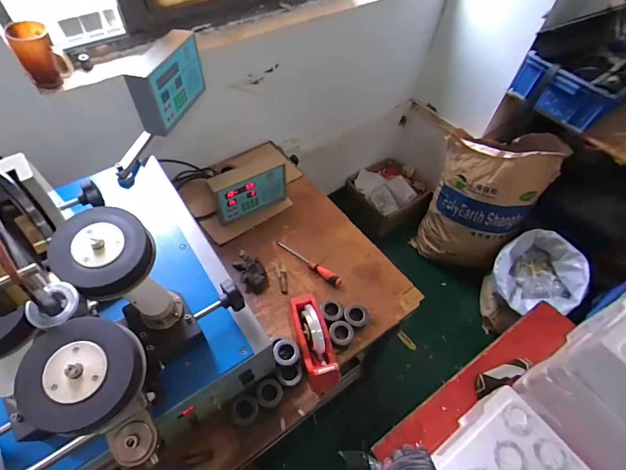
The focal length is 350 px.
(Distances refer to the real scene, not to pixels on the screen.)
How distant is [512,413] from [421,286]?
41.31 inches

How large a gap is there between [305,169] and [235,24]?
0.632 m

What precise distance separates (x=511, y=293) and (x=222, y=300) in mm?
1181

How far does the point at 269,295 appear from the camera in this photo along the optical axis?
937 millimetres

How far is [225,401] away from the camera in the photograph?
0.714 metres

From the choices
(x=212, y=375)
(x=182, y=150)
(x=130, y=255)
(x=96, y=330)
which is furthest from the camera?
(x=182, y=150)

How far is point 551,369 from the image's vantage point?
67.6 cm

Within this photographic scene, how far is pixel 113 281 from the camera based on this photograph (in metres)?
0.485

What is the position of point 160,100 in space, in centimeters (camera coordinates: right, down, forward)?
(-34.5, -30.3, 78.6)

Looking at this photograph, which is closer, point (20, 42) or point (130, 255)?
point (130, 255)

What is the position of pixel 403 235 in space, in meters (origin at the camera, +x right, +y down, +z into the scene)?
(0.448, 0.003, 1.798)

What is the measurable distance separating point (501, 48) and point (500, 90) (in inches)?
5.55

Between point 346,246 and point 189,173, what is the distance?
52.9cm

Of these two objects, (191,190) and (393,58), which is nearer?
(191,190)

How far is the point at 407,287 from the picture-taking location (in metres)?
0.975

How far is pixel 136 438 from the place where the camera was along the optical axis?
48.1 cm

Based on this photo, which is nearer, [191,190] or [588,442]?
[588,442]

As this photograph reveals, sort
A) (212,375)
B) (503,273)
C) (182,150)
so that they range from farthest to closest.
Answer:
(503,273) > (182,150) > (212,375)

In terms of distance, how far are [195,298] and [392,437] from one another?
501 millimetres

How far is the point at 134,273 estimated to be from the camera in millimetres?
508

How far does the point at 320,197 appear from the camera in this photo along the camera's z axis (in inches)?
45.42

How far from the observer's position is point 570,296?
132.0 cm

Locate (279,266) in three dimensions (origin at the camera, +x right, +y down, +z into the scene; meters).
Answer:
(-0.095, 0.091, 0.992)
